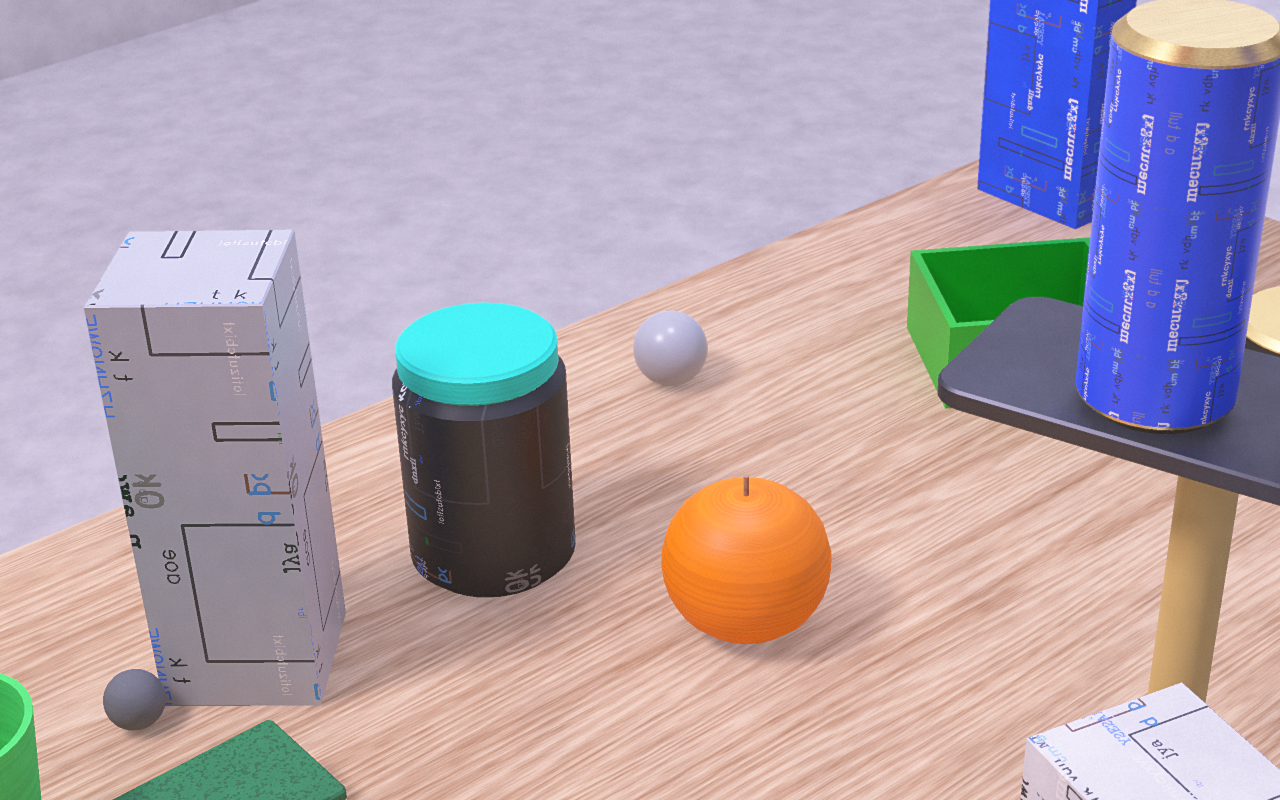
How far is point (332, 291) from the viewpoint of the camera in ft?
9.131

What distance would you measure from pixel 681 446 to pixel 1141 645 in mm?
276

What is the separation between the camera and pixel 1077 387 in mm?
647

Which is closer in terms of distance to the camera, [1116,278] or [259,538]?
[1116,278]

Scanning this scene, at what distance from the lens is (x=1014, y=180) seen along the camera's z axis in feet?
4.196

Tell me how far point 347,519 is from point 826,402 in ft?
0.909

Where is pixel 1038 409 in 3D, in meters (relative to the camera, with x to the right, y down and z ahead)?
(0.135, 0.003, 0.646)

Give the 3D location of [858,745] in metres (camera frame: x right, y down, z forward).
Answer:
(0.095, 0.150, 0.826)

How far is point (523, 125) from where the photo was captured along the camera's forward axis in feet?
10.823

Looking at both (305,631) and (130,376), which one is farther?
(305,631)

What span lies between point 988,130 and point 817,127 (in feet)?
6.543

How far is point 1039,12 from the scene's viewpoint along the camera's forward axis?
121.1 cm

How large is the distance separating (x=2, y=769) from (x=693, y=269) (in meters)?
2.154

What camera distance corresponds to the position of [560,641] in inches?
35.20

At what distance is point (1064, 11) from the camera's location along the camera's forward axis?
1.195m

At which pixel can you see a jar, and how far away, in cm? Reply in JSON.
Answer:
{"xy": [484, 448], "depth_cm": 87.4}

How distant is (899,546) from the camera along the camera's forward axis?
952 millimetres

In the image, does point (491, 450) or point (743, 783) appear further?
point (491, 450)
